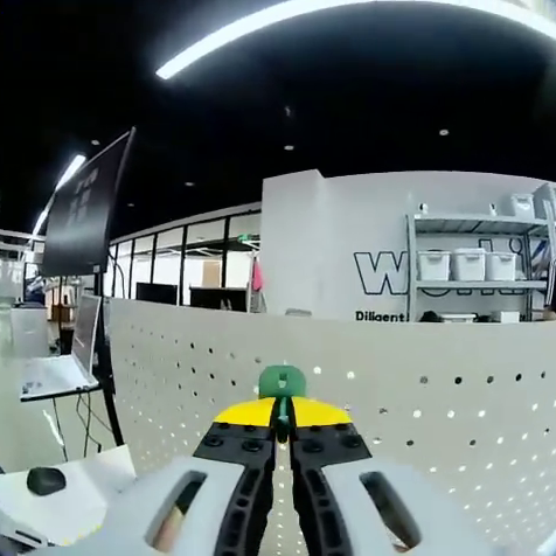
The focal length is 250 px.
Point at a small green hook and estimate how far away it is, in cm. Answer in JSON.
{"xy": [282, 382], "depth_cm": 12.0}
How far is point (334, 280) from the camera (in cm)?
265.9
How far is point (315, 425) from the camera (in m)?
0.082
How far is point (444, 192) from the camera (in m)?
2.127
